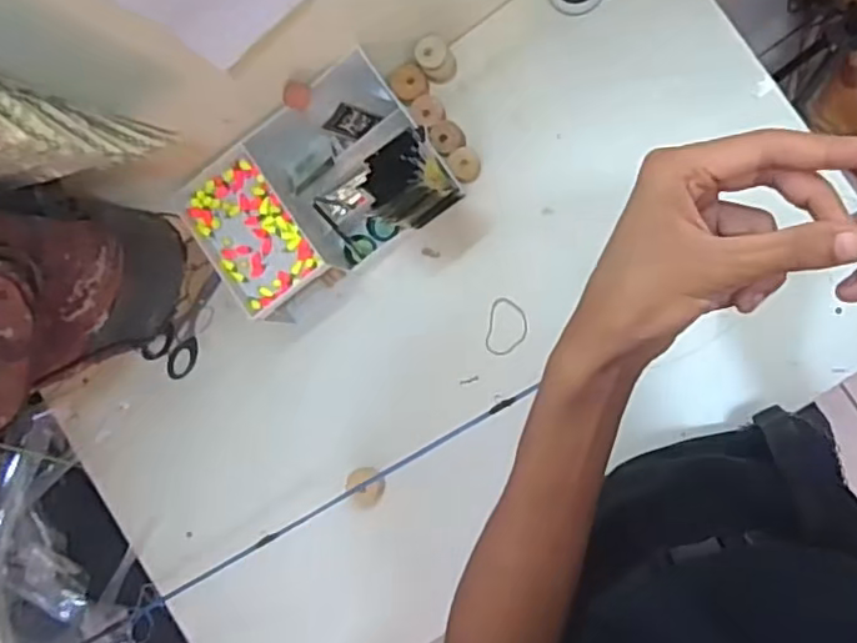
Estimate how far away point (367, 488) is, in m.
0.754
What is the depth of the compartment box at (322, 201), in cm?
72.2
